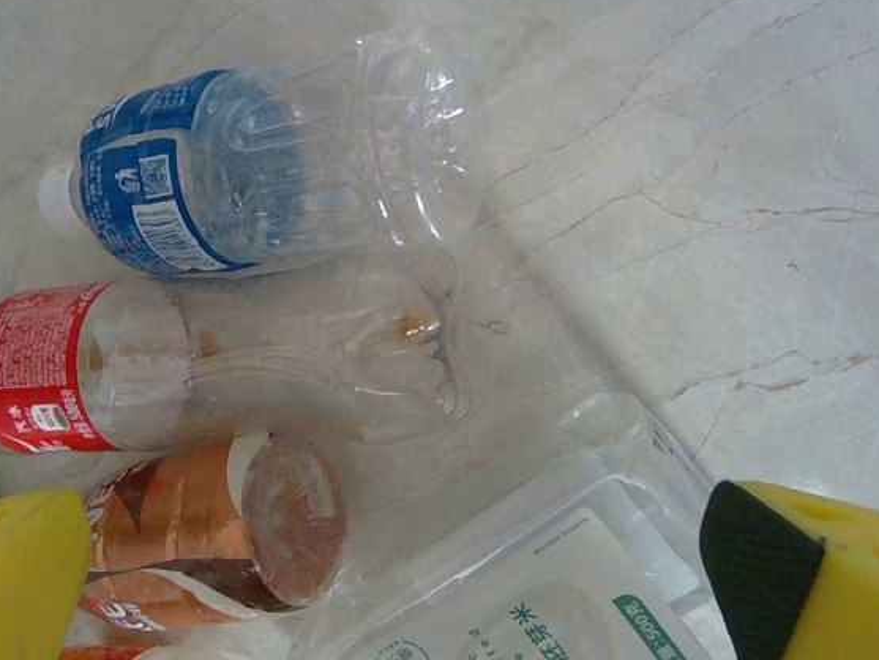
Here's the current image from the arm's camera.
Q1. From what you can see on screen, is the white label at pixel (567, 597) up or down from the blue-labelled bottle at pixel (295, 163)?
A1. Down.

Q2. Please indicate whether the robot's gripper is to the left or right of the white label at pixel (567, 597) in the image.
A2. Left.

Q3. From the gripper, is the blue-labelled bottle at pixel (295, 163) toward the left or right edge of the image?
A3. Left.

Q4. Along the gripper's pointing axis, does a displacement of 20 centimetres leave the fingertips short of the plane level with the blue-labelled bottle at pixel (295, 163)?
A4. No.

